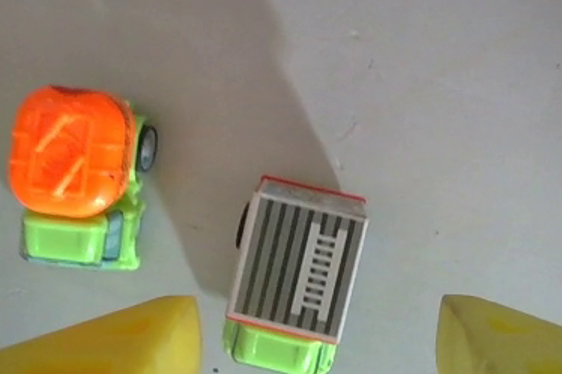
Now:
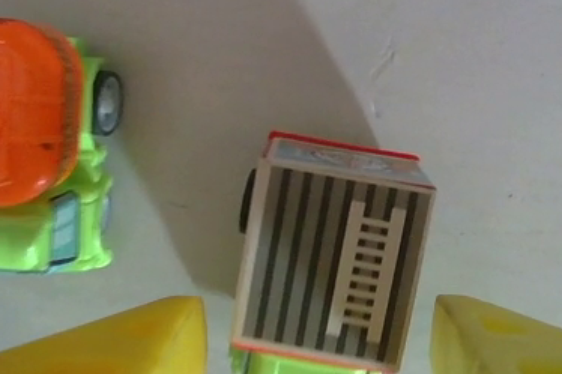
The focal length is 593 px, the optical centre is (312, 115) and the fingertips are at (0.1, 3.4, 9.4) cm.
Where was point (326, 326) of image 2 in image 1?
[291, 308]
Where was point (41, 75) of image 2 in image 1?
[112, 129]
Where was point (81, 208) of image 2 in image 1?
[124, 222]
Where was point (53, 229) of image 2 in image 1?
[106, 235]
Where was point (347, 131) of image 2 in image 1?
[318, 178]
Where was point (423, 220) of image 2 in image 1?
[358, 238]
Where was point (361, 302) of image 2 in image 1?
[315, 292]
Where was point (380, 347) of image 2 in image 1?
[327, 324]
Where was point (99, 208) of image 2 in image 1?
[135, 224]
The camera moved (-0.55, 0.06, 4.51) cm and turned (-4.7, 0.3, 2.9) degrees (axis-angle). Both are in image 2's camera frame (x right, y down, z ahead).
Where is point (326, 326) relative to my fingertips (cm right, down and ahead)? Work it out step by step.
In image 1: (291, 308)
Lens distortion: small
With the camera's turn undone = (291, 308) rotated by (4.7, -0.3, -2.9) degrees = (297, 256)
Shift in y = 256 - 326 = -70 px
Pixels from centre = 256 - 115 = 141 px
Depth = (focal length × move down - pixels from centre × move ahead) / shift = (593 × 0.06 - 141 × 4.51) / (-70) = (35.58 - 635.91) / (-70) = -600.33 / (-70) = 8.6 cm
Right of the camera = (x - centre x) × depth / focal length = (326 - 312) × 8.6 / 593 = 0.2 cm
Down from the camera = (y - centre y) × depth / focal length = (326 - 115) × 8.6 / 593 = 3.1 cm
Offset = (right, down, depth) - fingertips = (0.2, 3.1, 8.6) - (0.1, 3.4, 9.4) = (0.1, -0.3, -0.8) cm
If I closed now, would that point be between the fingertips? yes
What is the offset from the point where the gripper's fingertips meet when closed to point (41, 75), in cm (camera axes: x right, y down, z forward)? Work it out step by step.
In image 1: (112, 129)
Lens distortion: small
With the camera's turn undone = (112, 129) rotated by (4.7, -0.3, -2.9) degrees = (108, 91)
Shift in x = 108 - 41 = 67 px
Pixels from centre = 108 - 312 = -204 px
Depth = (focal length × move right - pixels from centre × move ahead) / shift = (593 × (-0.55) - (-204) × 4.51) / 67 = (-326.15 - (-920.04)) / 67 = 593.89 / 67 = 8.9 cm
Right of the camera = (x - centre x) × depth / focal length = (41 - 312) × 8.9 / 593 = -4.1 cm
Down from the camera = (y - centre y) × depth / focal length = (75 - 115) × 8.9 / 593 = -0.6 cm
Offset = (right, down, depth) - fingertips = (-4.1, -0.6, 8.9) - (0.1, 3.4, 9.4) = (-4.2, -4.0, -0.5) cm
If I closed now, would that point be between the fingertips? no
